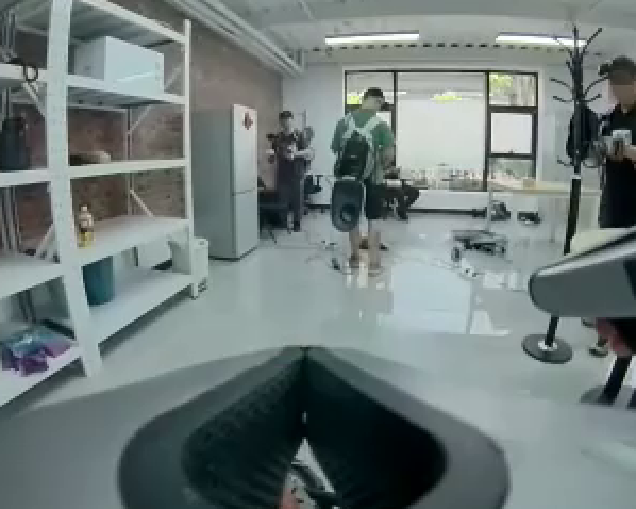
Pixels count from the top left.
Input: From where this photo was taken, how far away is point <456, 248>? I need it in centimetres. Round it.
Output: approximately 308cm
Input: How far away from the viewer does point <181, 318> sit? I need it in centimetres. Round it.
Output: approximately 198cm
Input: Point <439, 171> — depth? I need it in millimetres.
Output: approximately 5293mm
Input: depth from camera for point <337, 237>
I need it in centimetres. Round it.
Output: approximately 386cm
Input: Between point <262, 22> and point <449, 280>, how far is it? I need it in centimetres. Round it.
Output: approximately 353cm
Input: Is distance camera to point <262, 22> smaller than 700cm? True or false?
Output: true
